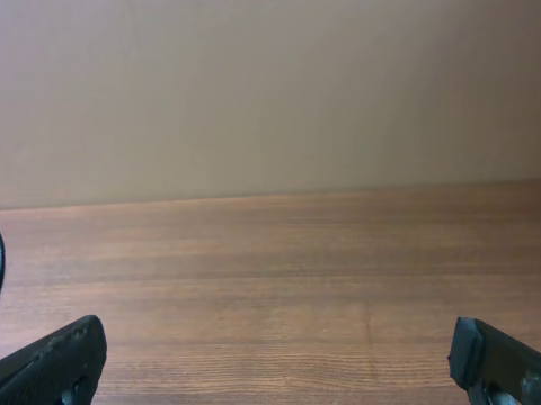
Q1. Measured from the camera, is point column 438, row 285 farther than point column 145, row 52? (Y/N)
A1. N

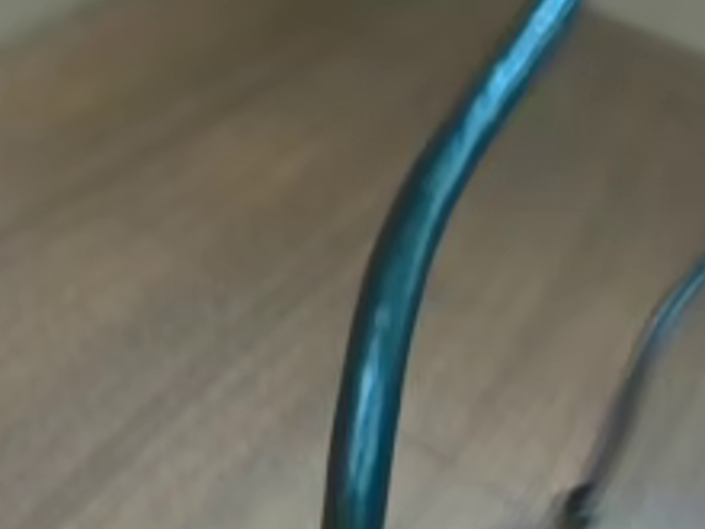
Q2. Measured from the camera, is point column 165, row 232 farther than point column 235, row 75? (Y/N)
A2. N

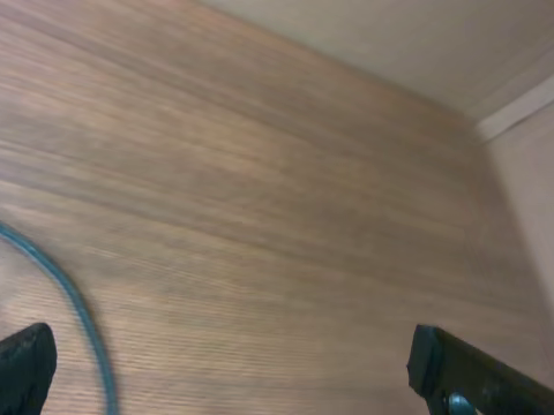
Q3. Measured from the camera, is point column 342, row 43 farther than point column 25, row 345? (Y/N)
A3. Y

